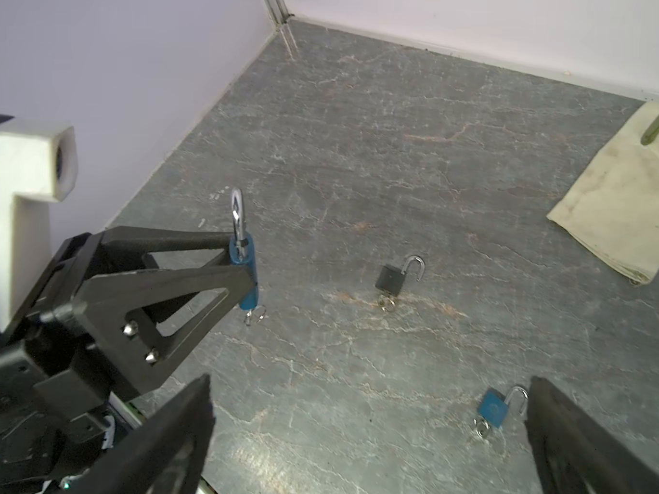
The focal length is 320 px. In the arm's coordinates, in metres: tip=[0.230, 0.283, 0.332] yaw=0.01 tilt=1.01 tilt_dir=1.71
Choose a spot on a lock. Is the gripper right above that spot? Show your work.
Lock: pixel (390, 279)
Going straight down, the gripper lands at: (419, 410)
Error right in the picture ≈ -0.026 m
Error up in the picture ≈ 0.139 m
Picture right, in the arm's axes = (cos(yaw), sin(yaw)) = (cos(0.01), sin(0.01)) = (1.000, 0.010)
Picture up, in the arm's axes = (-sin(yaw), cos(yaw)) = (-0.010, 1.000)
Move = error right × picture right + error up × picture up = -0.026 × (1.000, 0.010) + 0.139 × (-0.010, 1.000) = (-0.027, 0.139) m
Target = tip + move = (0.230, 0.283) + (-0.027, 0.139) = (0.203, 0.422) m
Length of the move = √((-0.027)² + 0.139²) = 0.142 m
Lined up (within 0.02 m)? 0.142 ≥ 0.02, so no
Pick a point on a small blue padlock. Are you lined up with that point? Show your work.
Small blue padlock: pixel (493, 408)
Going straight down, the gripper lands at: (419, 410)
Error right in the picture ≈ 0.079 m
Error up in the picture ≈ 0.001 m
Picture right, in the arm's axes = (cos(yaw), sin(yaw)) = (cos(0.01), sin(0.01)) = (1.000, 0.010)
Picture up, in the arm's axes = (-sin(yaw), cos(yaw)) = (-0.010, 1.000)
Move = error right × picture right + error up × picture up = 0.079 × (1.000, 0.010) + 0.001 × (-0.010, 1.000) = (0.079, 0.002) m
Target = tip + move = (0.230, 0.283) + (0.079, 0.002) = (0.309, 0.285) m
Length of the move = √(0.079² + 0.002²) = 0.079 m
Lined up (within 0.02 m)? 0.079 ≥ 0.02, so no
